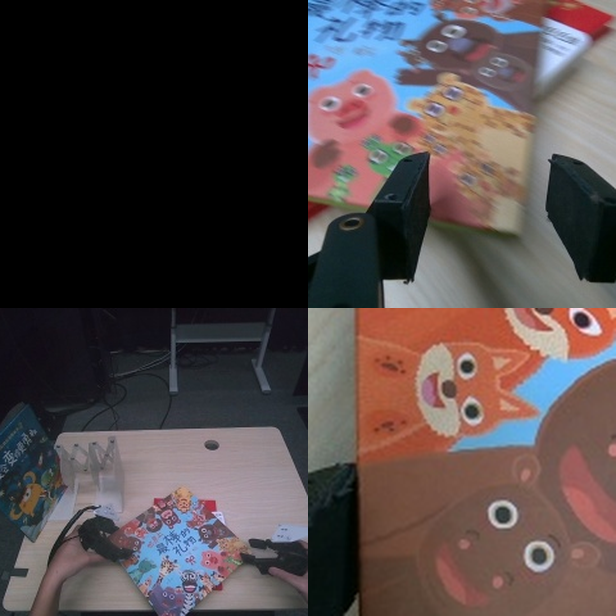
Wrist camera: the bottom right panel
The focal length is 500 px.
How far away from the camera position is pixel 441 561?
8.5 cm

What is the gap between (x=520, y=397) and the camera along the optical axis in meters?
0.09

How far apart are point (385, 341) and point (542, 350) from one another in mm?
29

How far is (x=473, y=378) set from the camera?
0.301 ft

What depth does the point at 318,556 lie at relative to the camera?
77mm

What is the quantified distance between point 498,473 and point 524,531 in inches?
0.44

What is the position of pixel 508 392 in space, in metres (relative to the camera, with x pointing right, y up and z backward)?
(0.009, 0.013, -0.092)

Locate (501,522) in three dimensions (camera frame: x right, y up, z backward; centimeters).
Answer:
(0.7, -1.0, -8.7)

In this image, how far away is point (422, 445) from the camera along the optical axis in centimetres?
8.8

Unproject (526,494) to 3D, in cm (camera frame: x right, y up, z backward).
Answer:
(1.2, -0.6, -8.9)

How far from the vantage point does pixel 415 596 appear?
84mm

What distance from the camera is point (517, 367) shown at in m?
0.09

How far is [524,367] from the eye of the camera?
0.306ft

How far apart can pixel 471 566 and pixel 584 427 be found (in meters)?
0.03

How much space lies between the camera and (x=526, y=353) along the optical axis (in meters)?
0.09

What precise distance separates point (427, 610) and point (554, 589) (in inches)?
0.86

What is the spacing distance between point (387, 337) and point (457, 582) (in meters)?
0.04
